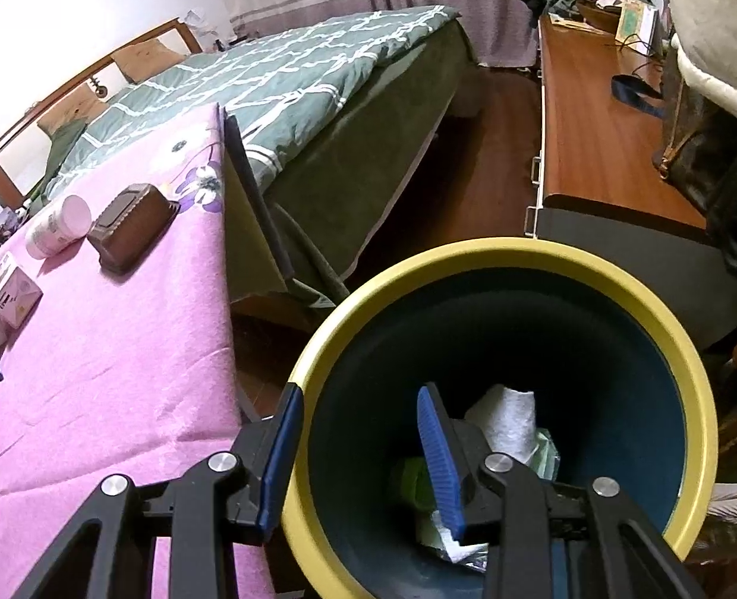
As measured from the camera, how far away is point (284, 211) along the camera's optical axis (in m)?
0.65

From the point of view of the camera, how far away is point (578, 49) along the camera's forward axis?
822 millimetres

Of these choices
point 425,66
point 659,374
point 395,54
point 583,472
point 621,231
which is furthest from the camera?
point 425,66

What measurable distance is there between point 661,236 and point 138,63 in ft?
9.57

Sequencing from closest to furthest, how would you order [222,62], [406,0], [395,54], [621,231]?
[621,231] → [395,54] → [222,62] → [406,0]

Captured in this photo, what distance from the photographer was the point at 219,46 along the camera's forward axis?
2.50 meters

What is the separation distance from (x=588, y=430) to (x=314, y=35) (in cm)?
195.1

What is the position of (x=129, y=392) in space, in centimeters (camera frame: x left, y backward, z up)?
(12.0, -15.1, -4.7)

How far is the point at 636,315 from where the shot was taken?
17.6 centimetres

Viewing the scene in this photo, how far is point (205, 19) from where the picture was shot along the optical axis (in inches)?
89.43

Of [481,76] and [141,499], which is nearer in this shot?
[141,499]

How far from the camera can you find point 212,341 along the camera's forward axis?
169 mm

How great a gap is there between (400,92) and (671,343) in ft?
3.59

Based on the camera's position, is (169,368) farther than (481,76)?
No

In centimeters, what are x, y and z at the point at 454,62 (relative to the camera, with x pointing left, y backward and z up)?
(-41.2, -142.9, 112.0)

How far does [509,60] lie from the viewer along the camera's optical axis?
6.851 feet

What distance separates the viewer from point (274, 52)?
1451 millimetres

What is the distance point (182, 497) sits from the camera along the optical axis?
0.06 meters

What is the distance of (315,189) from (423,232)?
647 mm

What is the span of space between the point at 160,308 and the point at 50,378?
4.28 inches

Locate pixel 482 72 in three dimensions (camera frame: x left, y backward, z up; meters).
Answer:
(-0.850, -2.227, 1.677)

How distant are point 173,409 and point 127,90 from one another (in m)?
2.64

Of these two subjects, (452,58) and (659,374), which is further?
(452,58)
